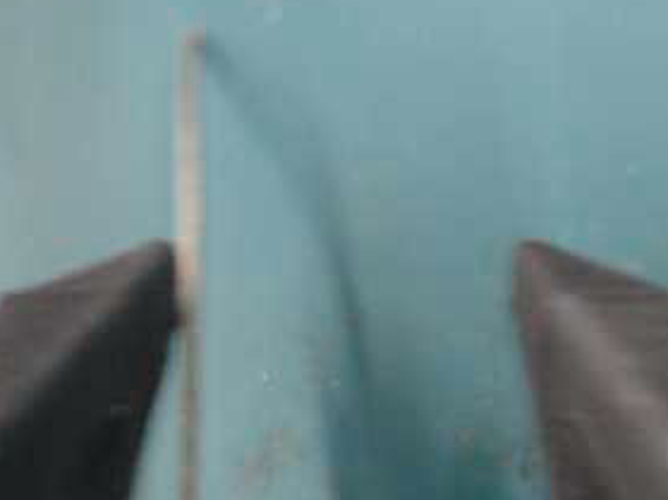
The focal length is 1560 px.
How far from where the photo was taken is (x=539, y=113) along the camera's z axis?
0.663 ft

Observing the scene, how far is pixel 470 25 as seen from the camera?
0.207 meters

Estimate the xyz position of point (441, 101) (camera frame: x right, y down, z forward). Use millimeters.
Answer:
(14, -19, 204)

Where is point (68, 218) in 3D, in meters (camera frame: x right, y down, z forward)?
(-0.035, -0.004, 0.203)

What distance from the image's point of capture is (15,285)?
201 mm

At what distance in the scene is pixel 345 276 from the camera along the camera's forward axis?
0.198 meters

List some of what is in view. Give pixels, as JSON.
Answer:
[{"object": "thin silver-grey wire", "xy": [185, 345]}]

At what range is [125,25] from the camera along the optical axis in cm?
21.1

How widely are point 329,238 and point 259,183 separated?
12 mm

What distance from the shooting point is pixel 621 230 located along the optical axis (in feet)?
0.645

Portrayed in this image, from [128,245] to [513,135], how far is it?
5.2 cm

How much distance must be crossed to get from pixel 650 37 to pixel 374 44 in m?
0.036

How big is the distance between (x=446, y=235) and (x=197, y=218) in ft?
0.106

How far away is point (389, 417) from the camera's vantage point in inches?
7.56

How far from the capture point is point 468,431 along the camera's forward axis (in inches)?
7.51
